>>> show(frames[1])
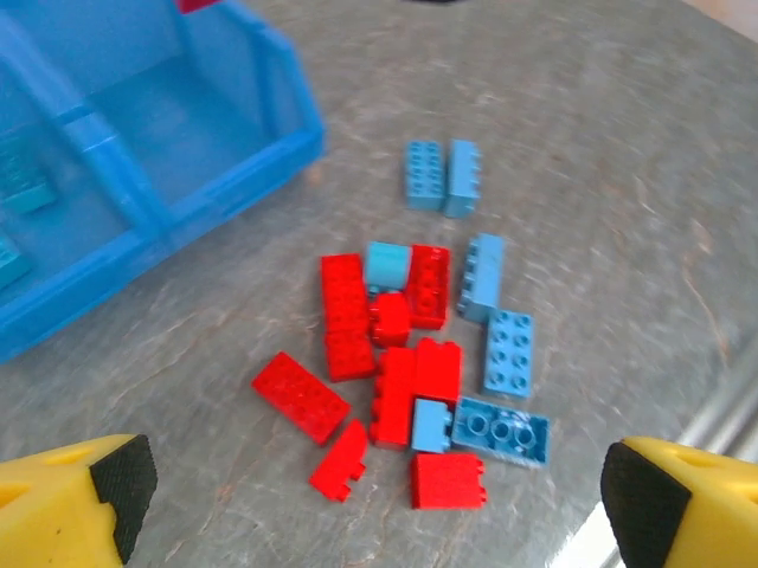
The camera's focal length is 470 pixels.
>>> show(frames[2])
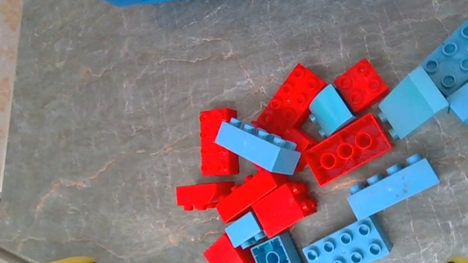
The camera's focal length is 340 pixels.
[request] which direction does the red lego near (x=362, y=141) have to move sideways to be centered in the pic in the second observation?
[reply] left
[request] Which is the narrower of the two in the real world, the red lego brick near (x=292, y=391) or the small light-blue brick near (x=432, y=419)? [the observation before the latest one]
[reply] the small light-blue brick
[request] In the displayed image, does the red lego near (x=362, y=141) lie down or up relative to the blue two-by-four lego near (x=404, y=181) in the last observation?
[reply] up
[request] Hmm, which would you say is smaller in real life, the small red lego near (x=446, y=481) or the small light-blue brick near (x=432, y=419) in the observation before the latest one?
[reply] the small light-blue brick
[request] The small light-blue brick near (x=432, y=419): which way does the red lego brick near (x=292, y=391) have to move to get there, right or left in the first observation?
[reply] right
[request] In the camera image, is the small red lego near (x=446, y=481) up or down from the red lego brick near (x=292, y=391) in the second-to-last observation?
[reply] down
